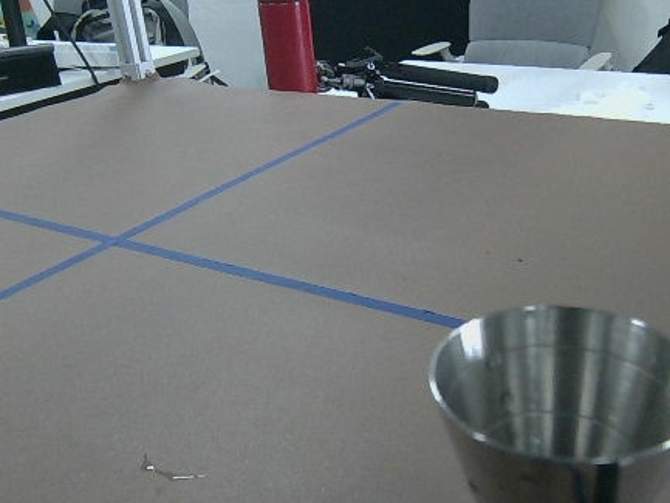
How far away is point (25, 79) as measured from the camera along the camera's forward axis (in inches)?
59.97

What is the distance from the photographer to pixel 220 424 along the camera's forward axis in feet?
1.01

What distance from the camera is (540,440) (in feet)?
0.48

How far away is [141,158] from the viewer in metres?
0.67

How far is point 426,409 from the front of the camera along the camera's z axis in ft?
1.00

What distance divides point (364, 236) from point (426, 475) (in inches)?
8.99

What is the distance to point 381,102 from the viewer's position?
79.1 cm

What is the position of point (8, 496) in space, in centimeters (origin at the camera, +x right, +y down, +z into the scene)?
(-12.5, 9.4, 28.1)

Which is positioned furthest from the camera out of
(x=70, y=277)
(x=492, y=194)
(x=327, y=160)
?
(x=327, y=160)

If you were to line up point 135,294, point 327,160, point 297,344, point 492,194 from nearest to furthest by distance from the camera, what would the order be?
point 297,344 → point 135,294 → point 492,194 → point 327,160

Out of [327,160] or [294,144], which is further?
[294,144]

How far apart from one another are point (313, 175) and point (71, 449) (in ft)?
1.10

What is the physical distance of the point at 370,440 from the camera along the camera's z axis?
0.29 meters

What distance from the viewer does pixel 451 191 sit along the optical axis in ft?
1.76

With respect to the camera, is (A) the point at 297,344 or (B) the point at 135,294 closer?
(A) the point at 297,344

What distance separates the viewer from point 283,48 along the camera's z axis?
92.3 cm

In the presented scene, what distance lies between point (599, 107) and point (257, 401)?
88.9 cm

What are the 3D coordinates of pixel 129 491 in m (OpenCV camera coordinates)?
(-0.078, 0.091, 0.276)

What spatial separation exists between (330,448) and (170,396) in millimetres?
85

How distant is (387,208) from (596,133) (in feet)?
0.80

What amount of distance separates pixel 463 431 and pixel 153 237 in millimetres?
414

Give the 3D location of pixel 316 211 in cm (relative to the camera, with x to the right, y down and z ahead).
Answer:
(-1.3, -2.9, 52.1)

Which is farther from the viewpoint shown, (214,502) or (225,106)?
(225,106)
